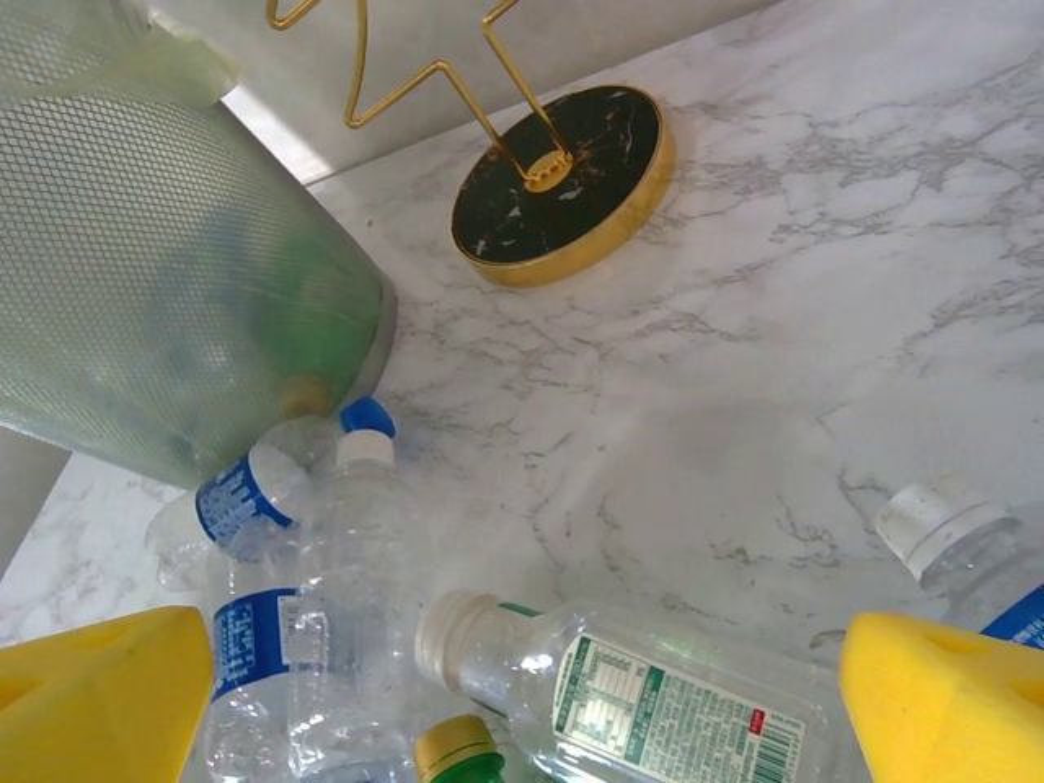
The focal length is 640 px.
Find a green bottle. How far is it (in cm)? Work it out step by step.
Pixel: (454, 751)
Opposite edges: (415, 748), (495, 748)
Size in the image = 495 - 415 = 80 px
Physical size ≈ 3.0 cm
Depth = focal length · physical size / size in the image = 640 · 3.0 / 80 = 24.0 cm
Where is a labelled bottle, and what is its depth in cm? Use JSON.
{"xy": [963, 545], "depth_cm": 17.9}
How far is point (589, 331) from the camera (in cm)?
35.3
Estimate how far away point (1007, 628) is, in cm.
15.2
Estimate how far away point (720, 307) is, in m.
0.316
